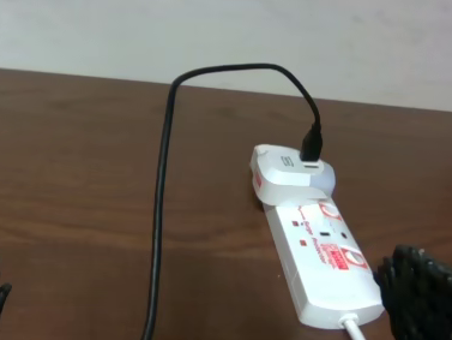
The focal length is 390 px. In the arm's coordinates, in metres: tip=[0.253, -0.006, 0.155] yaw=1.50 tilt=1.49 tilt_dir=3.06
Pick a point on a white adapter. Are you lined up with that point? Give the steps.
White adapter: at (291, 167)
Spot straight below the gripper: below the image
Offset right in the image ≈ 0.106 m
Offset up in the image ≈ 0.221 m
Image right, in the arm's axes = (cos(yaw), sin(yaw)) = (cos(1.50), sin(1.50)) = (0.071, 0.997)
Image up, in the arm's axes = (-sin(yaw), cos(yaw)) = (-0.997, 0.071)
Move = offset right · image right + offset up · image up = 0.106 · (0.071, 0.997) + 0.221 · (-0.997, 0.071) = (-0.213, 0.121) m
Goal = tip + move = (0.253, -0.006) + (-0.213, 0.121) = (0.040, 0.115) m
Length of the move = √((-0.213)² + 0.121²) = 0.245 m
Lined up (within 0.02 m)? 0.245 ≥ 0.02, so no
